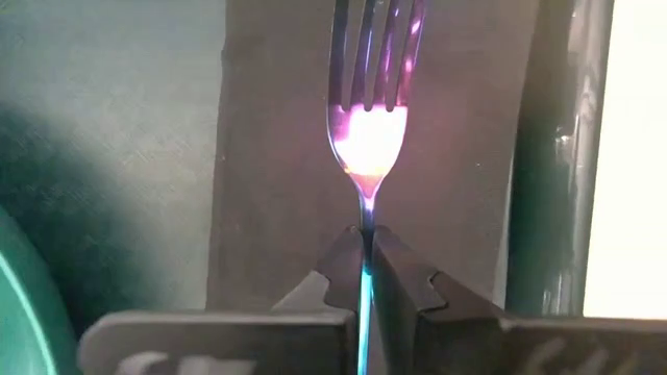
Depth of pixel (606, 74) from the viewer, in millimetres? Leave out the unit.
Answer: 125
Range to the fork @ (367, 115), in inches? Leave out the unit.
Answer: 4.2
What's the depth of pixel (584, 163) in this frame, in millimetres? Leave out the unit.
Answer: 128
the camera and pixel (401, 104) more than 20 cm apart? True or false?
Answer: false
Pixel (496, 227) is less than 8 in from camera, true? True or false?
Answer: true
